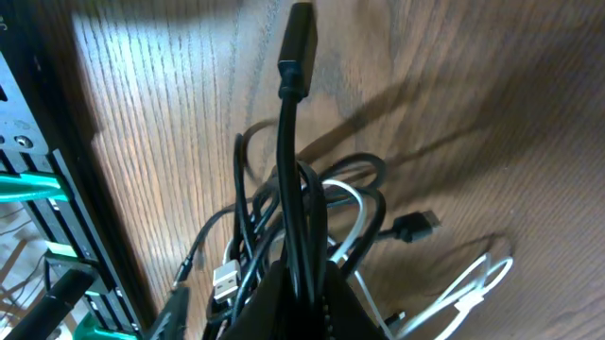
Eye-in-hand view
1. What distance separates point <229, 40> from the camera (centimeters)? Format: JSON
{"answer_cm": 16.5}
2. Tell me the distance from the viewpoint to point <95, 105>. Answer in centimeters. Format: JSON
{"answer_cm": 20.3}
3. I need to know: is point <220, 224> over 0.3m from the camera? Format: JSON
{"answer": false}
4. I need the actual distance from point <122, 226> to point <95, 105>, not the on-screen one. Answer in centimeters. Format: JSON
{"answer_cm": 12.0}
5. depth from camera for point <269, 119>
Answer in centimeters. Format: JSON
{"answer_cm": 19.0}
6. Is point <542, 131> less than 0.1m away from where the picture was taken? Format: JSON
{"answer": false}
